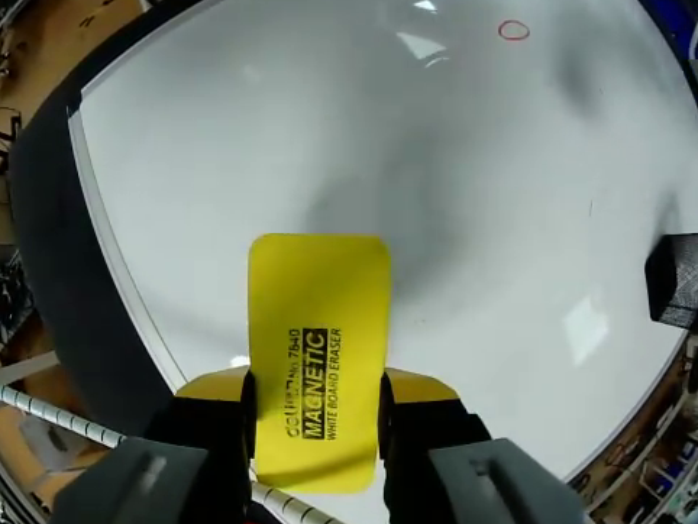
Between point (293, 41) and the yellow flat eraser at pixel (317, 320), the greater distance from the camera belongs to point (293, 41).
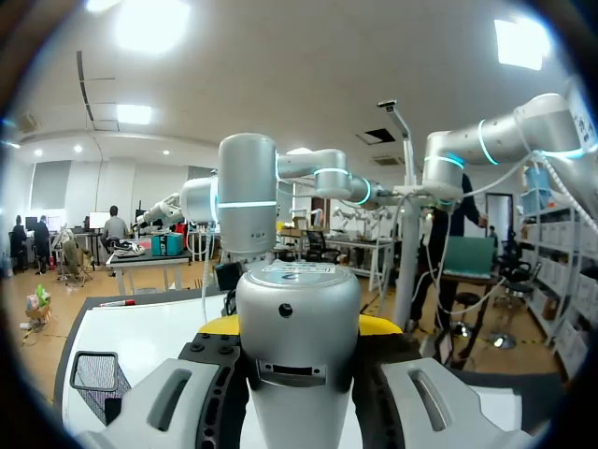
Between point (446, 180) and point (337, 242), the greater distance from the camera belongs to point (337, 242).
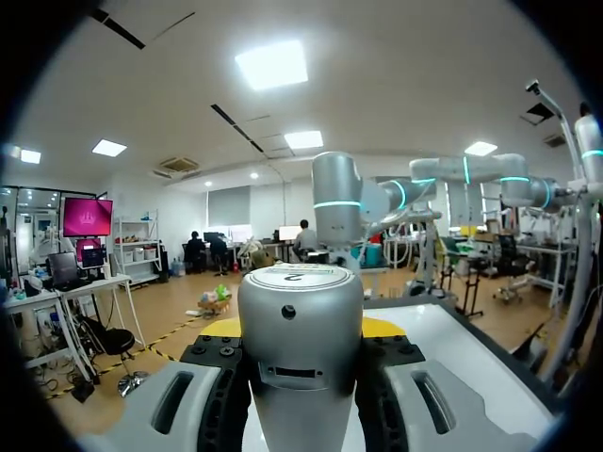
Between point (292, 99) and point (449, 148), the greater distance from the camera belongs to point (449, 148).
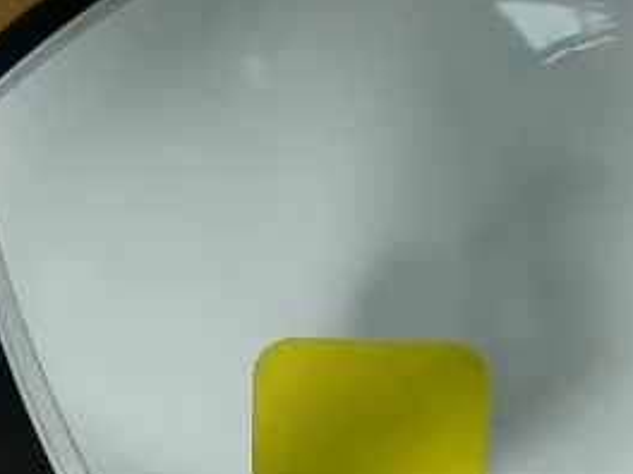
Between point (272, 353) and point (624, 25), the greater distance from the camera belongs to point (624, 25).
